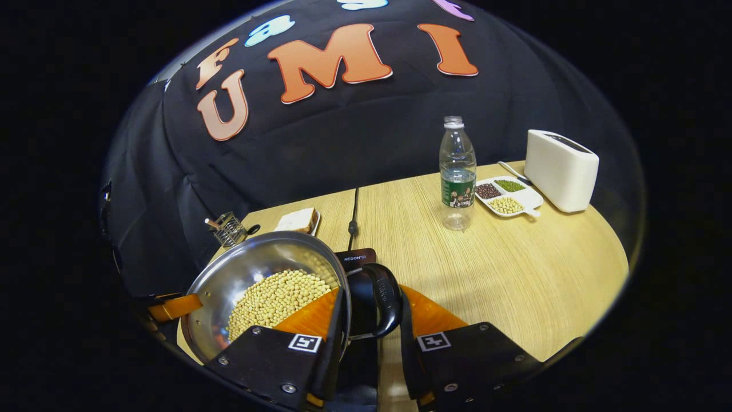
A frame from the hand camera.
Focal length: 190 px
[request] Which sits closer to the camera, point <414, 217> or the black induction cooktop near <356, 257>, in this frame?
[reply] The black induction cooktop near <356, 257>.
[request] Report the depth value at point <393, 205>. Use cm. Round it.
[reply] 44cm.
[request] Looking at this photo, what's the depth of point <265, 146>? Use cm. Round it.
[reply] 49cm.
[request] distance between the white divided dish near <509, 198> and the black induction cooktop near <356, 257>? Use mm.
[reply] 338mm.
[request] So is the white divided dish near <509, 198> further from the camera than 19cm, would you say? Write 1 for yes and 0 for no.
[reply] 1
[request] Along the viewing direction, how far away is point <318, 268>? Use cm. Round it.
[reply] 20cm.
